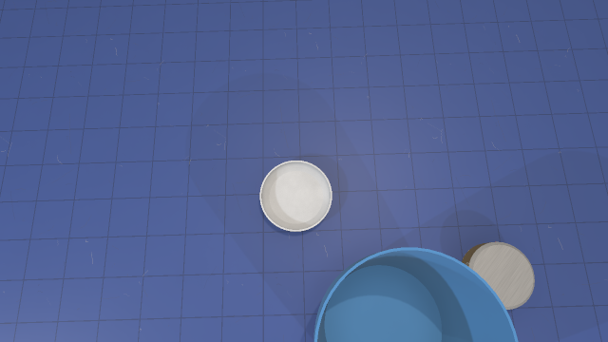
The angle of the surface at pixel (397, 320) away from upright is 90°.
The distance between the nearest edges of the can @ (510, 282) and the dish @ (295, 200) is 8 inches.
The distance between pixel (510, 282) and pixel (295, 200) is 12 inches.
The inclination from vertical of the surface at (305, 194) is 90°.
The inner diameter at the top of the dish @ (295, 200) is 4 inches.
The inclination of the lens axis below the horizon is 75°.
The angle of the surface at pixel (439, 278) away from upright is 7°.
